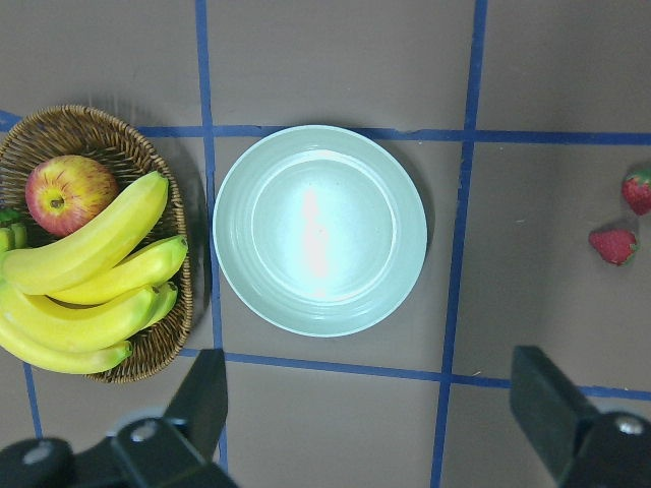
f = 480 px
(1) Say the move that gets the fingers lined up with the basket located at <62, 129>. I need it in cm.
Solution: left: 27.3 cm and up: 8.3 cm
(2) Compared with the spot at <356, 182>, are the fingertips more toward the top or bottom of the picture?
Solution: bottom
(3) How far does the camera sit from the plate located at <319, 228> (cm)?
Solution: about 44.9 cm
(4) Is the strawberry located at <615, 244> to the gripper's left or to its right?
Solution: right
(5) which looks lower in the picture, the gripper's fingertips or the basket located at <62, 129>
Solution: the gripper's fingertips
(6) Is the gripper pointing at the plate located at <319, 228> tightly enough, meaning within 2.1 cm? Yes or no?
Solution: no
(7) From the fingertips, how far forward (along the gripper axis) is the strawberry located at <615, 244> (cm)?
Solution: about 24.0 cm
